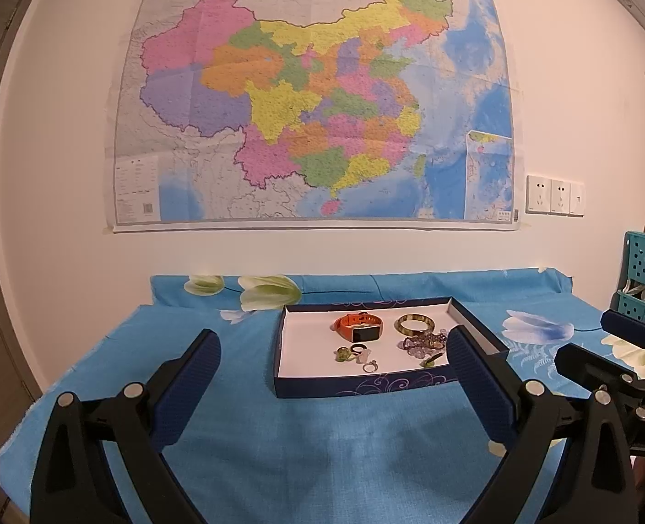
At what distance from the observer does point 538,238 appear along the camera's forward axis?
54.3 cm

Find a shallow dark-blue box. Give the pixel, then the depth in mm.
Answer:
(358, 386), 288 mm

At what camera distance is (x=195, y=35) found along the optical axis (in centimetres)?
40.8

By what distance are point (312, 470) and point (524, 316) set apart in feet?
1.492

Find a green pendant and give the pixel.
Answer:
(342, 354)

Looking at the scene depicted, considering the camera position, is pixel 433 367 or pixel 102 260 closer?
pixel 433 367

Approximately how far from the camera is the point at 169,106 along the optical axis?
0.455 metres

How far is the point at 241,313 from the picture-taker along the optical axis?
48.4 cm

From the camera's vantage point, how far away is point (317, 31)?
0.417 m

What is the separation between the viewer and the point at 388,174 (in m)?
0.503

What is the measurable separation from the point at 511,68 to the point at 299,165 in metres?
0.557

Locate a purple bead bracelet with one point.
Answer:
[424,344]

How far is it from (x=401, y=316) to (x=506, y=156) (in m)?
0.419

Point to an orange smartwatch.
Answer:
(359,325)

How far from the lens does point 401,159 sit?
49.4 cm

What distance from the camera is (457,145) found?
0.486m

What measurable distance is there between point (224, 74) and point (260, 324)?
0.477 meters

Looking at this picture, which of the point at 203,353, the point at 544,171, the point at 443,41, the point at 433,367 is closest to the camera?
the point at 203,353

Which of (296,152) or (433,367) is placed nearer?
(433,367)

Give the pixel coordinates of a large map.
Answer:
(317, 97)

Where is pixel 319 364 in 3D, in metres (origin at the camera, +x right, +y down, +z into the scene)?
(-0.004, 0.134, 0.352)

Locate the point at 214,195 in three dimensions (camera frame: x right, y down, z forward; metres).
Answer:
(-0.210, -0.127, 0.510)

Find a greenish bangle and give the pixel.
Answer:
(416,324)
